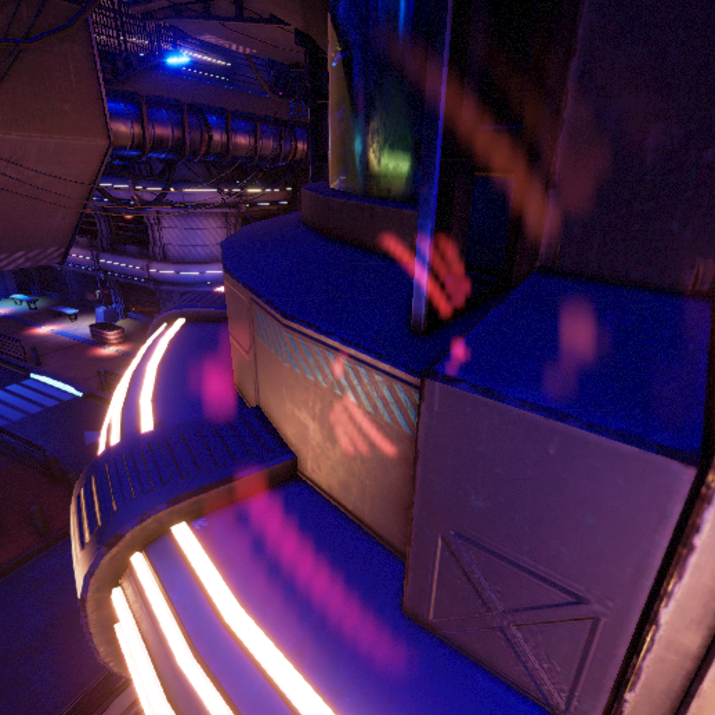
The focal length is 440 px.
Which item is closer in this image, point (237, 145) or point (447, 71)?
point (447, 71)

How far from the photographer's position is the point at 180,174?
86.7 ft

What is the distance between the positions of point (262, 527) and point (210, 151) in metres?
18.1

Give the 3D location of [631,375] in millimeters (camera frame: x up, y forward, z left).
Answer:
(-36, 834, -543)

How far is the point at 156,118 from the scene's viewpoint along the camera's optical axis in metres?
14.7

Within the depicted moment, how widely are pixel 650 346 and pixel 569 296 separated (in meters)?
0.26

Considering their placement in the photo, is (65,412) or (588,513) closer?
(588,513)

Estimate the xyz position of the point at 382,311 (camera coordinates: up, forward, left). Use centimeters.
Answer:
(15, 147, -9)

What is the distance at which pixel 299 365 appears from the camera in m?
1.59

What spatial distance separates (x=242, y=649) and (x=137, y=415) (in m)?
1.41

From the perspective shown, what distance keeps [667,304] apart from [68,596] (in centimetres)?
1542

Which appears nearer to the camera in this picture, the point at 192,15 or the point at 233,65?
the point at 192,15

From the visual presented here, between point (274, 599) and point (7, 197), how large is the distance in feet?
44.3

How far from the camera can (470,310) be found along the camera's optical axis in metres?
1.37

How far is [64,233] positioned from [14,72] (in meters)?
4.57

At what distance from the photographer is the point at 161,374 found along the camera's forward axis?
105 inches

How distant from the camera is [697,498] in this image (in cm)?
66

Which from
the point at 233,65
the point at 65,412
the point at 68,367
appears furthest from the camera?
the point at 233,65

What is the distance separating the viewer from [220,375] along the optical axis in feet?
8.70

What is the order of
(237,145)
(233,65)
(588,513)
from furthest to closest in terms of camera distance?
1. (233,65)
2. (237,145)
3. (588,513)

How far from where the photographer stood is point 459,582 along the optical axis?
106cm

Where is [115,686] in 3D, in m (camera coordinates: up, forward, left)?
(-7.27, 10.15, 5.29)

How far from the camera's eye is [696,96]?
0.92 metres
